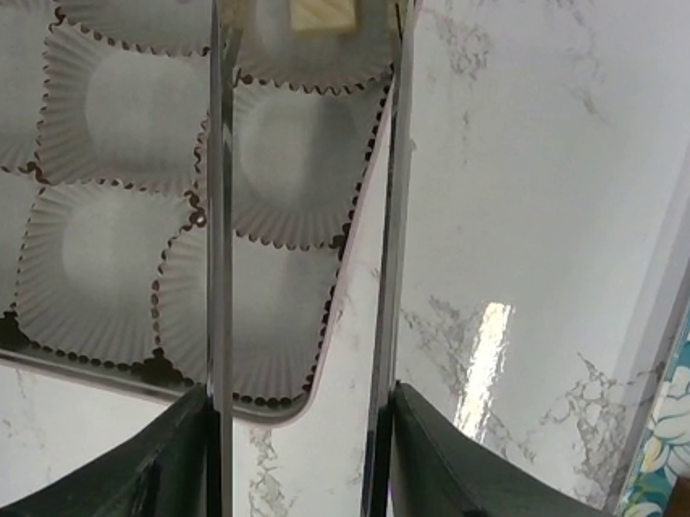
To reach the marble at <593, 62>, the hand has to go right.
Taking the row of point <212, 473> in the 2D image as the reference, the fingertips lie above it.
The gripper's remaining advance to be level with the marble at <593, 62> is 15.6 centimetres.
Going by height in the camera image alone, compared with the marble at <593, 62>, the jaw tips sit lower.
